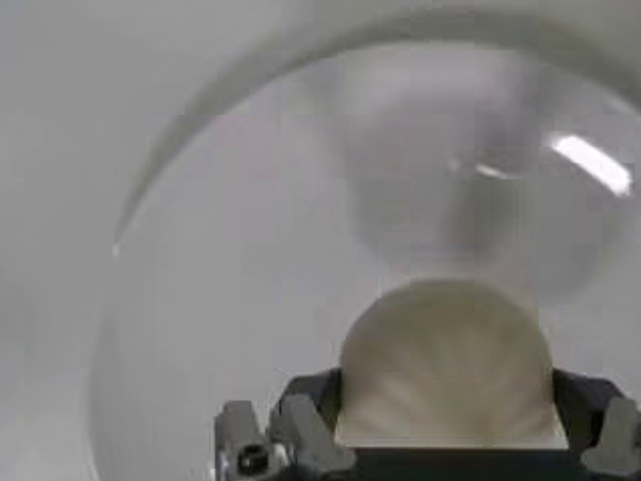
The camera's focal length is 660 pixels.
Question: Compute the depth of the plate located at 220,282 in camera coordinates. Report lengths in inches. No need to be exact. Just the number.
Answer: 12

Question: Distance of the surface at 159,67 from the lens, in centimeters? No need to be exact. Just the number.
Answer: 31

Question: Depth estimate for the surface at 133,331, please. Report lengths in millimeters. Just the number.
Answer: 312

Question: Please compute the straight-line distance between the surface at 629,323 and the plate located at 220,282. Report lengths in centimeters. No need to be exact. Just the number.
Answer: 20

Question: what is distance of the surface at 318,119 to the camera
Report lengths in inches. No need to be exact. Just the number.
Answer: 11

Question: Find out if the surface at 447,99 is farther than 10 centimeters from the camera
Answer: yep

